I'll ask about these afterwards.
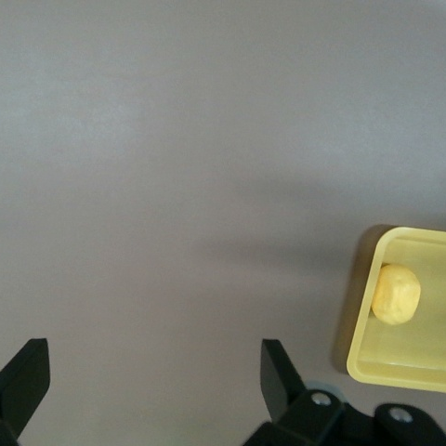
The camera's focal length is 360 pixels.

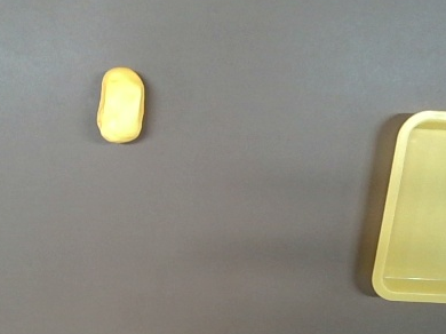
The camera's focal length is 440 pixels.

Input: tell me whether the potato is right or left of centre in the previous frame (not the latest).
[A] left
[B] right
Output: [B]
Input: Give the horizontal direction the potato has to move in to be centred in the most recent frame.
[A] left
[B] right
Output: [B]
